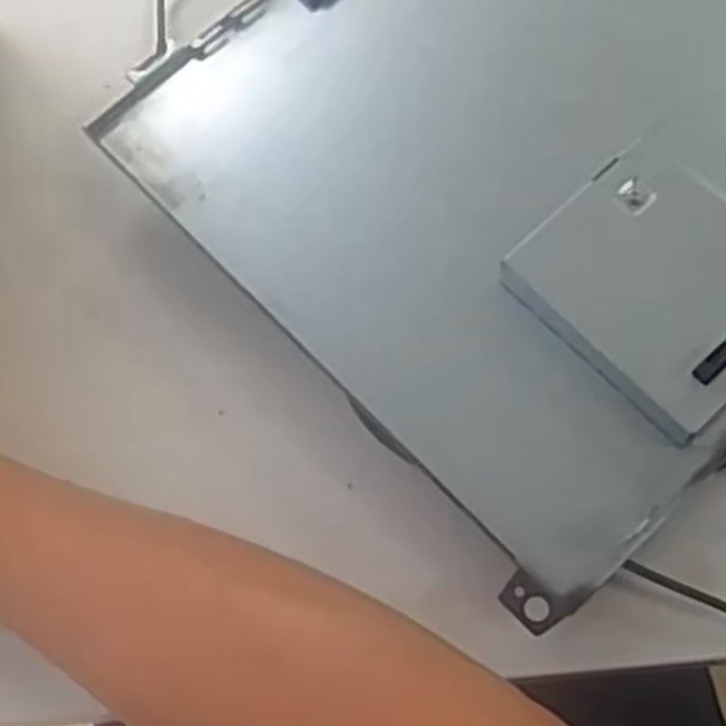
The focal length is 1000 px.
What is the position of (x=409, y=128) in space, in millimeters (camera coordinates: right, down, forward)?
(19, -92, 405)

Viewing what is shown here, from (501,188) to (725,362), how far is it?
0.350 feet

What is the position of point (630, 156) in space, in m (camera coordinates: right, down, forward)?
(0.099, -0.076, 0.372)

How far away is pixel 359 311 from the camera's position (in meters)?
0.382

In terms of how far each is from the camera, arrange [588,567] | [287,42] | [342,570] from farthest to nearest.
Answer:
[287,42] → [342,570] → [588,567]

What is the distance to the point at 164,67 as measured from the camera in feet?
1.384

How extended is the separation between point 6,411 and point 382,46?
21.1 centimetres

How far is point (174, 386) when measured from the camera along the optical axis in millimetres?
402

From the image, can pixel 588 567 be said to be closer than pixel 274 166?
Yes

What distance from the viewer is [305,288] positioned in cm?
38.8

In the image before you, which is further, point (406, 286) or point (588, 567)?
point (406, 286)

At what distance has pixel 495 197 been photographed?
0.382 m

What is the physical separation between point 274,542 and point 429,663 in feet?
0.330

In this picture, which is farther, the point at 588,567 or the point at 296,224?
the point at 296,224

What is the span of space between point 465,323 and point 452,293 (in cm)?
1.2

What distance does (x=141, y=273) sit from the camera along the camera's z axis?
421mm

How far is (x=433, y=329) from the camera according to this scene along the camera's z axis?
37.3cm

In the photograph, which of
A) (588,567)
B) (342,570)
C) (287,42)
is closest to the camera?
(588,567)

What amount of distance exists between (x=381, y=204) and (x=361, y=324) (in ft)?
0.161

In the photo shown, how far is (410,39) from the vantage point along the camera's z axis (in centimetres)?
41.8

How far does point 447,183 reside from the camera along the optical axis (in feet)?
1.284

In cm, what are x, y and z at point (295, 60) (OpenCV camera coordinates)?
(-2.7, -12.4, 42.3)

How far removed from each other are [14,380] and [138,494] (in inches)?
2.77
